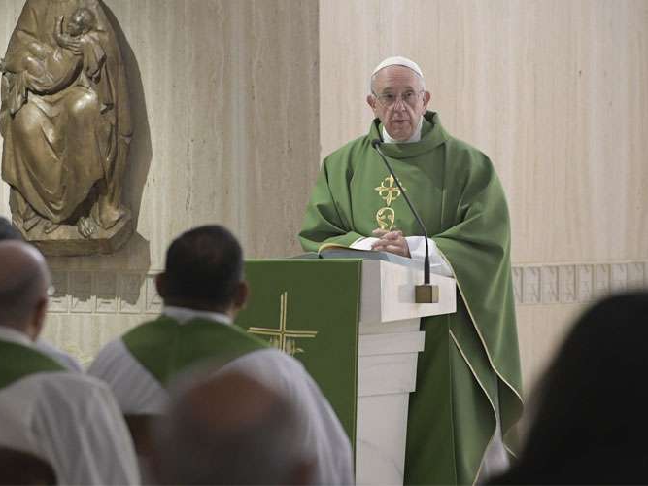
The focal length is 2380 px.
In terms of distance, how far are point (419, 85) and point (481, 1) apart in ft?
17.3

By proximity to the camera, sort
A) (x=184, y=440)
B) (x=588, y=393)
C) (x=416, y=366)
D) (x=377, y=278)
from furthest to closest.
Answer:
(x=416, y=366) > (x=377, y=278) > (x=588, y=393) > (x=184, y=440)

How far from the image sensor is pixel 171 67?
1523cm

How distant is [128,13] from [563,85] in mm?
3244

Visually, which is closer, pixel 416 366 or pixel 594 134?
pixel 416 366

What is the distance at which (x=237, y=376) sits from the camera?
10.3 feet

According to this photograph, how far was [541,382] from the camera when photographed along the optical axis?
3648mm

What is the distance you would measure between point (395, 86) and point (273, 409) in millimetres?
8104

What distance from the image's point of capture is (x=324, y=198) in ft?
37.6

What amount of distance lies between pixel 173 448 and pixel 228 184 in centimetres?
1204

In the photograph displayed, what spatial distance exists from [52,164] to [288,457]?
12584 millimetres

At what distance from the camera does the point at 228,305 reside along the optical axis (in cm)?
563

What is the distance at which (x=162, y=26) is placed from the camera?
15273 mm

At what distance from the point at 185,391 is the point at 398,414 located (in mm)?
6539

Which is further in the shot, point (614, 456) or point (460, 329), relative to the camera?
point (460, 329)

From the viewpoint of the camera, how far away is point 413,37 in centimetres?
1540

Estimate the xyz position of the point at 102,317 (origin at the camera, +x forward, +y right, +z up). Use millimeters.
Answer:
(15589, -1450, -487)

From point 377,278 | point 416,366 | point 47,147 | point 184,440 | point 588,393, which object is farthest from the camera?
point 47,147

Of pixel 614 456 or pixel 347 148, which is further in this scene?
pixel 347 148

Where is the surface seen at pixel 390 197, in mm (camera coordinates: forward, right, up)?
(11152, 309, 211)

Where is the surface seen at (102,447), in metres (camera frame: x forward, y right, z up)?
(4.73, -0.44, -0.41)

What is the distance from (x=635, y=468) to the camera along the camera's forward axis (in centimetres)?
361

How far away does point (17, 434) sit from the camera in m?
4.66
